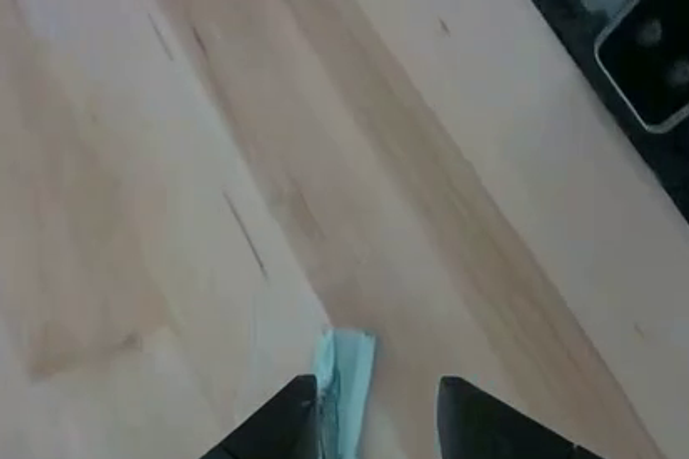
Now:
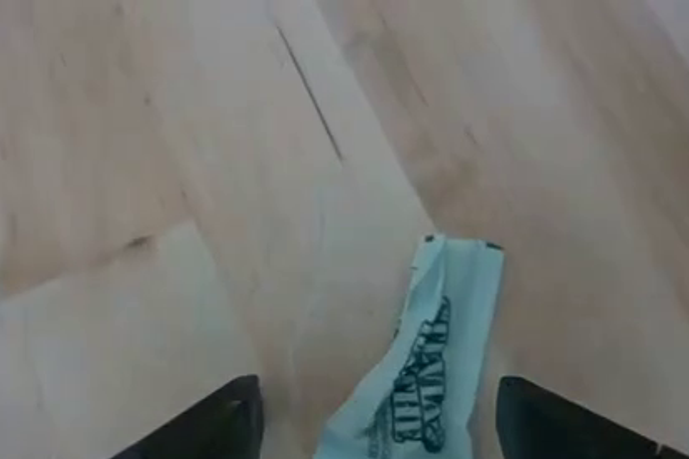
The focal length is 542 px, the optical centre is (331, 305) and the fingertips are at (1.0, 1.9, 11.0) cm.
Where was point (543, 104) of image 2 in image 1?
[405, 236]
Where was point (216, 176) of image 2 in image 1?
[183, 294]
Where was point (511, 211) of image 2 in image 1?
[383, 308]
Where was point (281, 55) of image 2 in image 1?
[227, 212]
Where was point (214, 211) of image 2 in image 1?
[182, 317]
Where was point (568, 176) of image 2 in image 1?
[420, 283]
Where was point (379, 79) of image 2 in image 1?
[293, 224]
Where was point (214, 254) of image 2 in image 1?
[182, 347]
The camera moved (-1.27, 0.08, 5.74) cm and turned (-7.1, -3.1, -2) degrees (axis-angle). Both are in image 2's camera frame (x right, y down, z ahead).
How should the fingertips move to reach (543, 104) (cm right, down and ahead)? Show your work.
Match in image 1: (405, 236)
Lens distortion: small
Corrected for the turn = (405, 236) rotated by (7.1, 3.1, 2) degrees = (441, 169)
Parallax in x = 441 − 543 = -102 px
Pixels from centre = 441 − 331 = 110 px
Depth = (focal length × move right − pixels from centre × move ahead) / parallax = (542 × (-1.27) − 110 × 5.74) / (-102) = (-688.34 − 631.4) / (-102) = -1319.74 / (-102) = 12.9 cm
Right of the camera = (x − centre x) × depth / focal length = (543 − 331) × 12.9 / 542 = 5.0 cm
Down from the camera = (y − centre y) × depth / focal length = (104 − 305) × 12.9 / 542 = -4.8 cm
Offset = (right, down, depth) − fingertips = (5.0, -4.8, 12.9) − (1.0, 1.9, 11.0) = (4.0, -6.7, 1.9) cm
Between the fingers? no
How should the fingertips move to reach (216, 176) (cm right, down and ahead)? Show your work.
Match in image 1: (183, 294)
Lens distortion: small
Corrected for the turn = (183, 294) rotated by (7.1, 3.1, 2) degrees = (214, 222)
Parallax in y = 222 − 176 = 46 px
Pixels from centre = 222 − 305 = -83 px
Depth = (focal length × move down − pixels from centre × move ahead) / parallax = (542 × 0.08 − (-83) × 5.74) / 46 = (43.36 − (-476.42)) / 46 = 519.78 / 46 = 11.3 cm
Right of the camera = (x − centre x) × depth / focal length = (216 − 331) × 11.3 / 542 = -2.4 cm
Down from the camera = (y − centre y) × depth / focal length = (176 − 305) × 11.3 / 542 = -2.7 cm
Offset = (right, down, depth) − fingertips = (-2.4, -2.7, 11.3) − (1.0, 1.9, 11.0) = (-3.4, -4.6, 0.3) cm
Between the fingers? no
